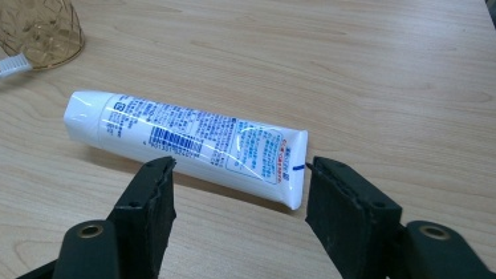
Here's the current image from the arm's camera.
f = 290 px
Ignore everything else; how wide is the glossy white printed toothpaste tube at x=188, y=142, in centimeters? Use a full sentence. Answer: A grasp on the glossy white printed toothpaste tube at x=188, y=142 requires a jaw opening of about 4.1 cm.
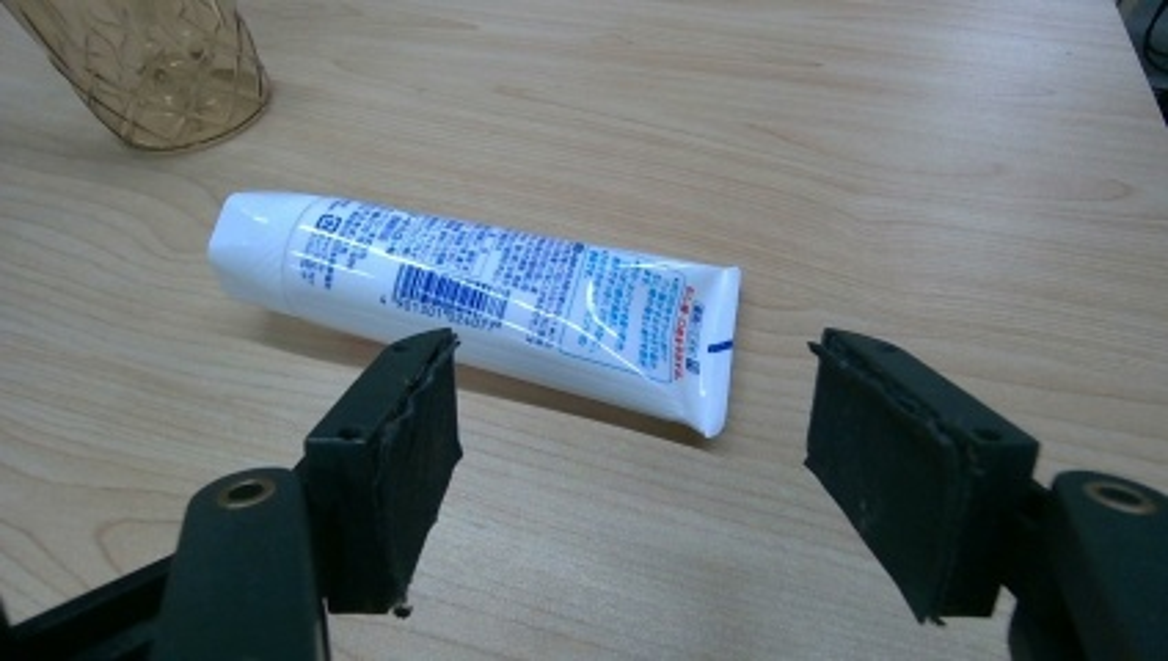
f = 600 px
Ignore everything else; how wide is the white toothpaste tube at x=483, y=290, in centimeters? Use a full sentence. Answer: A grasp on the white toothpaste tube at x=483, y=290 requires a jaw opening of about 4.0 cm.
